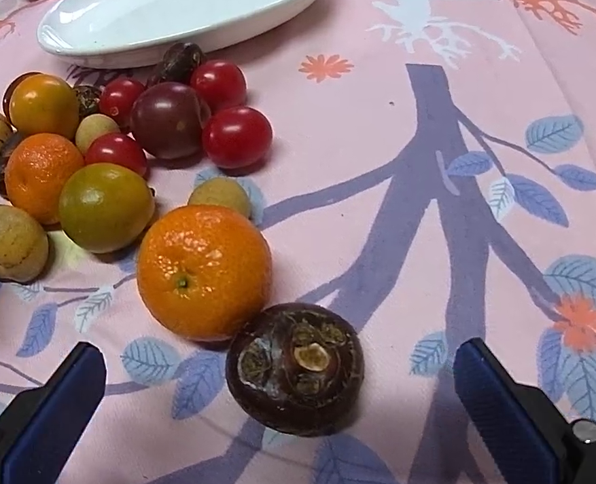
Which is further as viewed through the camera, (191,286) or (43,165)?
(43,165)

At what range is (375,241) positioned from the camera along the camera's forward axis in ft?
0.56

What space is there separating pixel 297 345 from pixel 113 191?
9.6 centimetres

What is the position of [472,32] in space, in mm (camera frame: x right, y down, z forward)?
(128, -150, 257)

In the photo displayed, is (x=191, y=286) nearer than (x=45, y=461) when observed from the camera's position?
No

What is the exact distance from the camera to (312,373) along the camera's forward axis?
120 mm

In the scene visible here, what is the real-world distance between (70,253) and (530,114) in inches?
10.05

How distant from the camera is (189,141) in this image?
0.621 ft

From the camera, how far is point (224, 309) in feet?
0.41

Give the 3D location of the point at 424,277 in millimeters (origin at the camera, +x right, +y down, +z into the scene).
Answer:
(49, 14, 158)

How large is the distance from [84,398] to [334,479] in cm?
7.9

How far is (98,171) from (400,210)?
13.0 centimetres

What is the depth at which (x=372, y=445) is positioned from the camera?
4.85 inches

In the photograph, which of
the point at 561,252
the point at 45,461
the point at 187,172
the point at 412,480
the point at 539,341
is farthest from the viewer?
the point at 187,172

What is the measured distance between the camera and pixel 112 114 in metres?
0.21

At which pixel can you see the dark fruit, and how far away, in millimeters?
[296,370], 120 millimeters

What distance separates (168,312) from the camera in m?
0.13

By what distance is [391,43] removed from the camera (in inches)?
10.07
